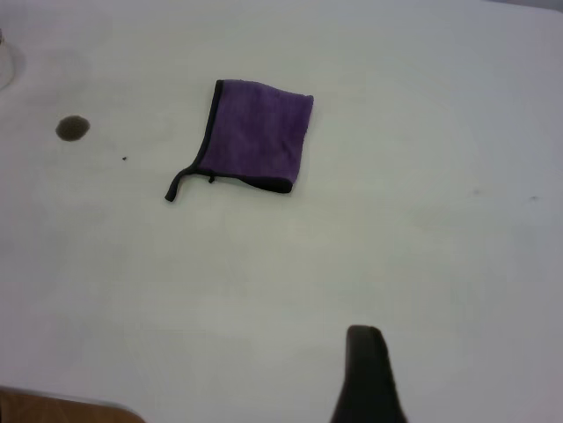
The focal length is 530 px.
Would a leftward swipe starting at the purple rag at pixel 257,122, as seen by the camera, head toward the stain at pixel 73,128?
Yes.
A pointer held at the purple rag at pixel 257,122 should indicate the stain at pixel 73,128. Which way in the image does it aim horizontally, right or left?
Left.
